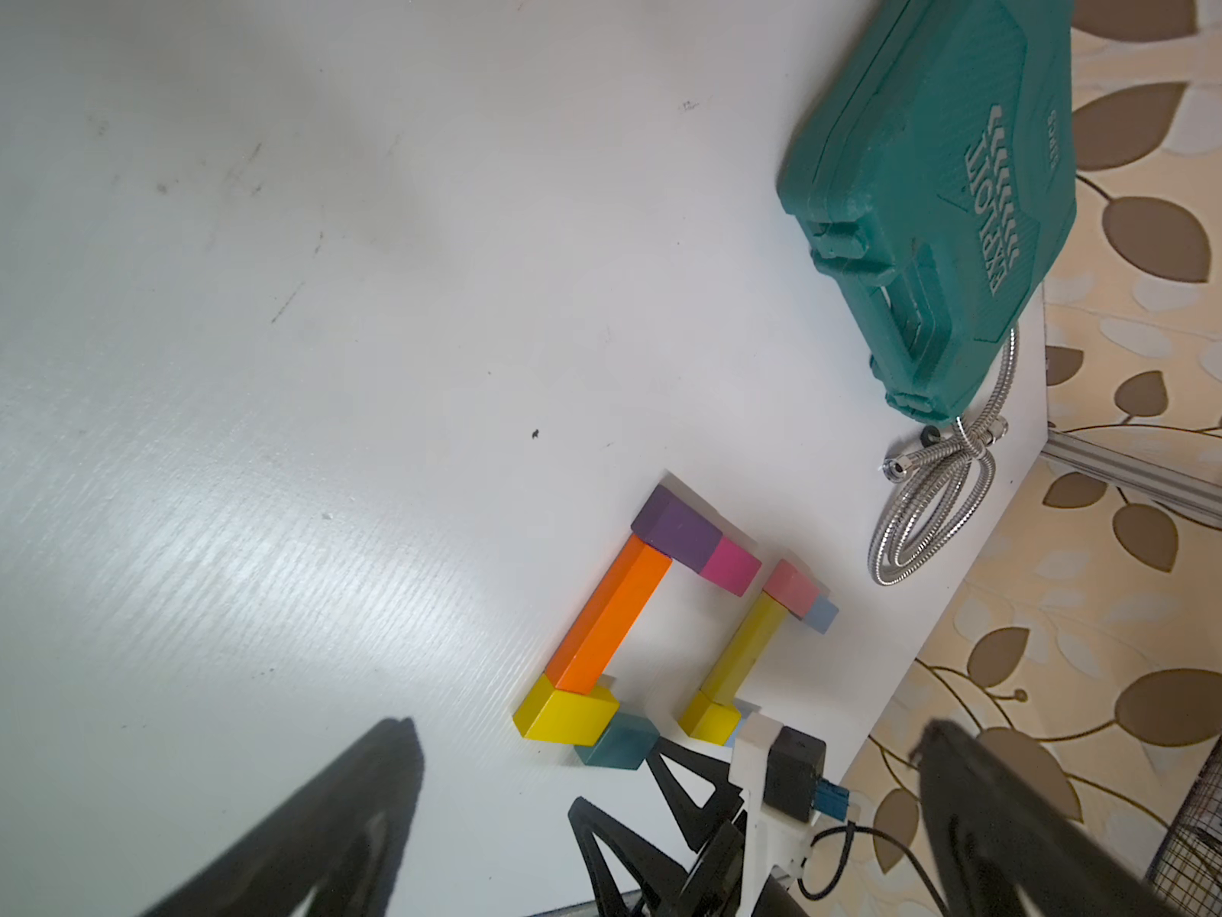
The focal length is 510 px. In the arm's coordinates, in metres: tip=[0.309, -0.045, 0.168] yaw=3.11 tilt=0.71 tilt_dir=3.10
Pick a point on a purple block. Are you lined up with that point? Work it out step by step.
Purple block: pixel (667, 523)
Going straight down, the gripper lands at: (411, 450)
Error right in the image ≈ 0.114 m
Error up in the image ≈ -0.073 m
Image right, in the arm's axes = (cos(yaw), sin(yaw)) = (cos(3.11), sin(3.11)) = (-1.000, 0.032)
Image up, in the arm's axes = (-sin(yaw), cos(yaw)) = (-0.032, -1.000)
Move = error right · image right + error up · image up = 0.114 · (-1.000, 0.032) + (-0.073) · (-0.032, -1.000) = (-0.112, 0.077) m
Target = tip + move = (0.309, -0.045) + (-0.112, 0.077) = (0.197, 0.032) m
Distance to move = √((-0.112)² + 0.077²) = 0.136 m
Lined up (within 0.02 m)? 0.136 ≥ 0.02, so no
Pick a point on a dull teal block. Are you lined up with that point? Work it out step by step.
Dull teal block: pixel (627, 740)
Going straight down, the gripper lands at: (411, 450)
Error right in the image ≈ 0.083 m
Error up in the image ≈ -0.220 m
Image right, in the arm's axes = (cos(yaw), sin(yaw)) = (cos(3.11), sin(3.11)) = (-1.000, 0.032)
Image up, in the arm's axes = (-sin(yaw), cos(yaw)) = (-0.032, -1.000)
Move = error right · image right + error up · image up = 0.083 · (-1.000, 0.032) + (-0.220) · (-0.032, -1.000) = (-0.076, 0.223) m
Target = tip + move = (0.309, -0.045) + (-0.076, 0.223) = (0.233, 0.178) m
Distance to move = √((-0.076)² + 0.223²) = 0.236 m
Lined up (within 0.02 m)? 0.236 ≥ 0.02, so no
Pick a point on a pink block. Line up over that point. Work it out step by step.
Pink block: pixel (734, 568)
Going straight down, the gripper lands at: (411, 450)
Error right in the image ≈ 0.171 m
Error up in the image ≈ -0.130 m
Image right, in the arm's axes = (cos(yaw), sin(yaw)) = (cos(3.11), sin(3.11)) = (-1.000, 0.032)
Image up, in the arm's axes = (-sin(yaw), cos(yaw)) = (-0.032, -1.000)
Move = error right · image right + error up · image up = 0.171 · (-1.000, 0.032) + (-0.130) · (-0.032, -1.000) = (-0.167, 0.135) m
Target = tip + move = (0.309, -0.045) + (-0.167, 0.135) = (0.142, 0.090) m
Distance to move = √((-0.167)² + 0.135²) = 0.215 m
Lined up before the move (within 0.02 m)? 0.215 ≥ 0.02, so no
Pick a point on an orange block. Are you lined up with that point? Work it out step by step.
Orange block: pixel (637, 571)
Going straight down, the gripper lands at: (411, 450)
Error right in the image ≈ 0.095 m
Error up in the image ≈ -0.096 m
Image right, in the arm's axes = (cos(yaw), sin(yaw)) = (cos(3.11), sin(3.11)) = (-1.000, 0.032)
Image up, in the arm's axes = (-sin(yaw), cos(yaw)) = (-0.032, -1.000)
Move = error right · image right + error up · image up = 0.095 · (-1.000, 0.032) + (-0.096) · (-0.032, -1.000) = (-0.092, 0.099) m
Target = tip + move = (0.309, -0.045) + (-0.092, 0.099) = (0.217, 0.054) m
Distance to move = √((-0.092)² + 0.099²) = 0.135 m
Lined up (within 0.02 m)? 0.135 ≥ 0.02, so no
